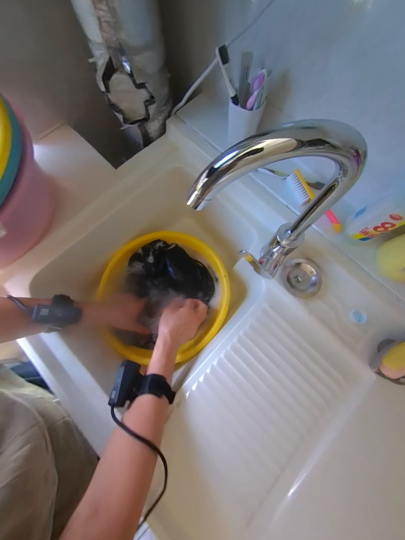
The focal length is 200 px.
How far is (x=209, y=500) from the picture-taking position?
35.6 centimetres

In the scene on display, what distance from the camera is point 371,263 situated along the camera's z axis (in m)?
0.39

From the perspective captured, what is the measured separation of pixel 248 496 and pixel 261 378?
0.619ft

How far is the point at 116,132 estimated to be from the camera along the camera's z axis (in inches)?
25.78

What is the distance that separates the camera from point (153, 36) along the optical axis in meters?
0.34

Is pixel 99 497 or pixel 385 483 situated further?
pixel 385 483

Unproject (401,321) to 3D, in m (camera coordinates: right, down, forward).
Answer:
(0.371, 0.095, 0.370)

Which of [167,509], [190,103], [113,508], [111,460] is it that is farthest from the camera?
[190,103]

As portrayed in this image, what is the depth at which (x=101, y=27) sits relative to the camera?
1.064 ft

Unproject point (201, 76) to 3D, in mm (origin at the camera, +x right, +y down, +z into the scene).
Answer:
(-2, -360, 370)

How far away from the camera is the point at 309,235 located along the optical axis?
16.41 inches

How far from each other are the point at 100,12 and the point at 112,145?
1.401 ft

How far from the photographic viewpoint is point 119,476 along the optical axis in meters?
0.27

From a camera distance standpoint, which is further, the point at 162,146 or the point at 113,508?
the point at 162,146

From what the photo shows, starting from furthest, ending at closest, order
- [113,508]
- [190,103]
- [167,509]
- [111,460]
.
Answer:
[190,103], [167,509], [111,460], [113,508]

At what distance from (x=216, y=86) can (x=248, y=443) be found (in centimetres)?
77.1

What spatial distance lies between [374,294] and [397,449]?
314mm

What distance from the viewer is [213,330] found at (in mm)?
491

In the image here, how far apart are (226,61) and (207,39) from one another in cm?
42.9

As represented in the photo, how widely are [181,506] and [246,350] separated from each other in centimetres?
29.2

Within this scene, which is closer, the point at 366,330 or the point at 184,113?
the point at 366,330

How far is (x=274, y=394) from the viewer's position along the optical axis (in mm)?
395

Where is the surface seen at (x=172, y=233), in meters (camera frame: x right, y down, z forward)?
(-0.086, -0.105, 0.568)
